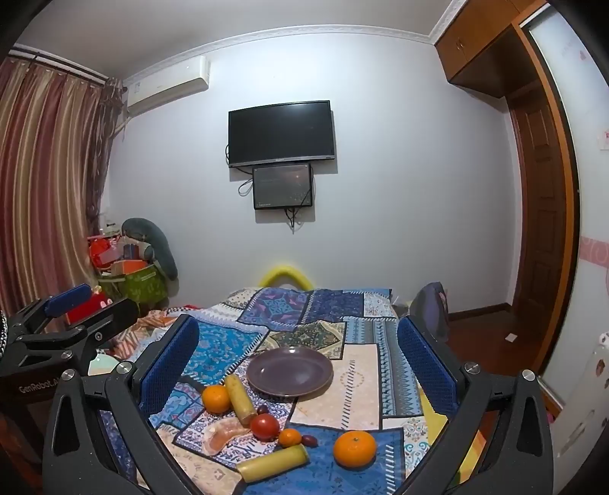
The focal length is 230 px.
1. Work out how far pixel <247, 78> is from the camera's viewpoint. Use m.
approx. 1.418 m
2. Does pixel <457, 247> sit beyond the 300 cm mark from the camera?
no
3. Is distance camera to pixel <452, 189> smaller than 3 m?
yes
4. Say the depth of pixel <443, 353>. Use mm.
approx. 77 mm
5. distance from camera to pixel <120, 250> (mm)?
approx. 1382 mm
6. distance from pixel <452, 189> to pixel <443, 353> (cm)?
approx. 181.9 cm
